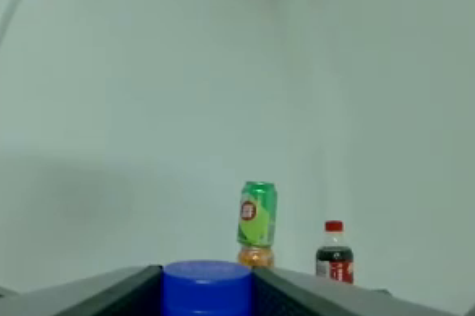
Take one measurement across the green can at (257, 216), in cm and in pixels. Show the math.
Real span ≈ 10.6 cm
Endpoints: (255, 245), (260, 182)
Span in pixels = sqrt((260 - 255)^2 + (245 - 182)^2) = 63 px
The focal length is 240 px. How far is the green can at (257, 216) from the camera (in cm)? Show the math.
Depth = focal length * real span / span in pixels = 240 * 10.6 / 63 = 40.4 cm
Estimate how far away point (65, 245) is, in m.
0.473
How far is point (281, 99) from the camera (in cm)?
86.1
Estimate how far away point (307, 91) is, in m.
0.800
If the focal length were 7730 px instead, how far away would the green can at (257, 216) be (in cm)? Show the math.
Depth = focal length * real span / span in pixels = 7730 * 10.6 / 63 = 1300.6 cm
